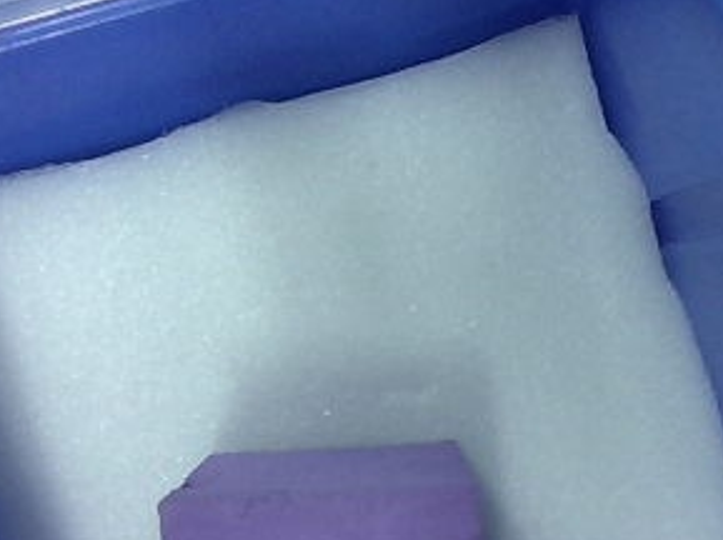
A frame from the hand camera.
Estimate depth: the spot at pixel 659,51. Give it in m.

0.23

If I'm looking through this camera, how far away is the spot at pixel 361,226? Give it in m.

0.28

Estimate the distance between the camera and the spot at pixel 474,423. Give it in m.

0.28

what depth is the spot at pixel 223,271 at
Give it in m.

0.29

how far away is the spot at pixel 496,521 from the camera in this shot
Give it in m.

0.28

